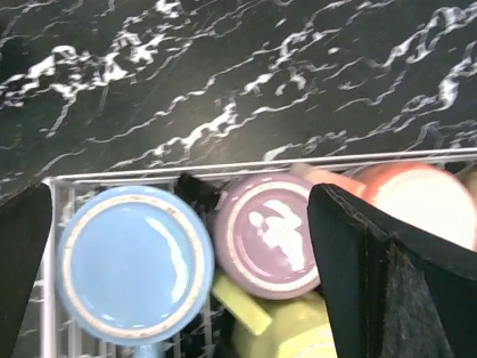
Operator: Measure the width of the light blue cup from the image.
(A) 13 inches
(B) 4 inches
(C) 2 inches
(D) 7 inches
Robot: B
